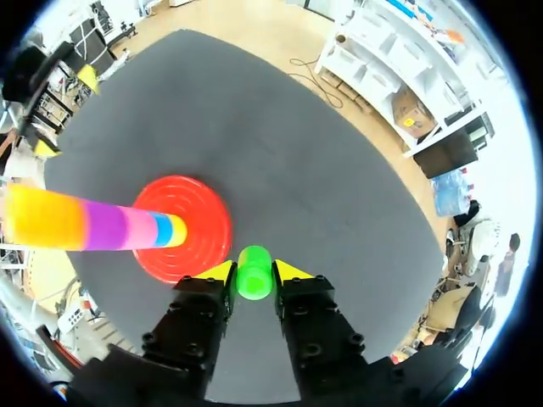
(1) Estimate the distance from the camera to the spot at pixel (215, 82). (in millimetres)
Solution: 311
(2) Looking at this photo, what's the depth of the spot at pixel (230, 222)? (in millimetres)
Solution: 264
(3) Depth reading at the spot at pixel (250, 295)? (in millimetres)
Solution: 95
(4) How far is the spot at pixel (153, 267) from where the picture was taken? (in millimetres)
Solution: 226
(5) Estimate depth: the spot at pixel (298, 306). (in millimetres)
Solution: 70
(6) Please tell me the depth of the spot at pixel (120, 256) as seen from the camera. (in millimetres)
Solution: 241
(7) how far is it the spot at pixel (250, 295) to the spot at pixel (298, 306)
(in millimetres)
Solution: 35
